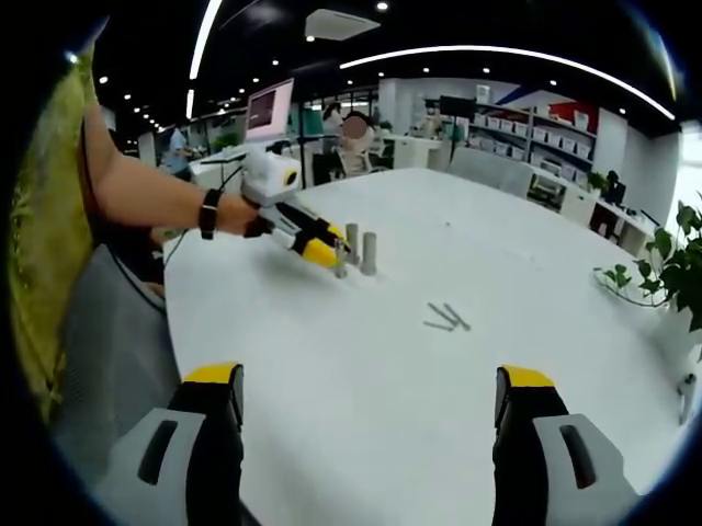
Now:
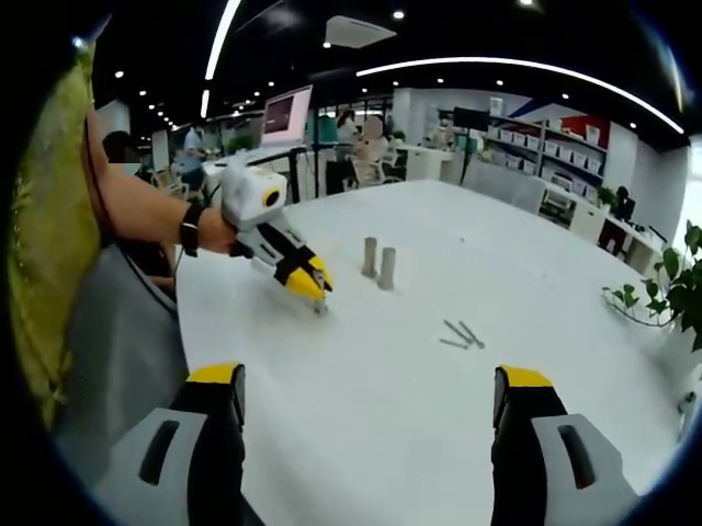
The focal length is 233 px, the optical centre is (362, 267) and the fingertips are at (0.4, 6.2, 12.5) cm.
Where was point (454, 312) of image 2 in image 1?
[440, 295]
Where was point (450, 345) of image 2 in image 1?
[435, 327]
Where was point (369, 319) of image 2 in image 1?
[352, 305]
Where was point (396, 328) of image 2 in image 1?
[380, 312]
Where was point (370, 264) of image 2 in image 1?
[353, 250]
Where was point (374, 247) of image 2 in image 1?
[355, 232]
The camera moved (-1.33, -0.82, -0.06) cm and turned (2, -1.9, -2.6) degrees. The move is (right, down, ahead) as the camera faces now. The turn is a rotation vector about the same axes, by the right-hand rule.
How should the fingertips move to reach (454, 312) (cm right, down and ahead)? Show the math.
Match in image 1: (440, 295)
Lens distortion: small
Without the rotation = (440, 295) rotated by (-2, 1.9, 2.6) degrees = (448, 307)
Parallax in x = 448 - 454 = -6 px, too small to triangulate
Depth by eye ≈ 31.5 cm
Right of the camera ≈ 13.4 cm
Down from the camera ≈ 6.6 cm
From the fingertips = (right, down, depth) - fingertips = (13.4, 6.6, 31.5) - (0.4, 6.2, 12.5) = (13.0, 0.4, 19.0) cm
Between the fingers? no
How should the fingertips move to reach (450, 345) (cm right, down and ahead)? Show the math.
Match in image 1: (435, 327)
Lens distortion: small
Without the rotation = (435, 327) rotated by (-2, 1.9, 2.6) degrees = (441, 340)
Parallax in x = 441 - 450 = -9 px, too small to triangulate
Depth by eye ≈ 26.5 cm
Right of the camera ≈ 11.1 cm
Down from the camera ≈ 9.8 cm
From the fingertips = (right, down, depth) - fingertips = (11.1, 9.8, 26.5) - (0.4, 6.2, 12.5) = (10.7, 3.6, 14.0) cm
Between the fingers? no
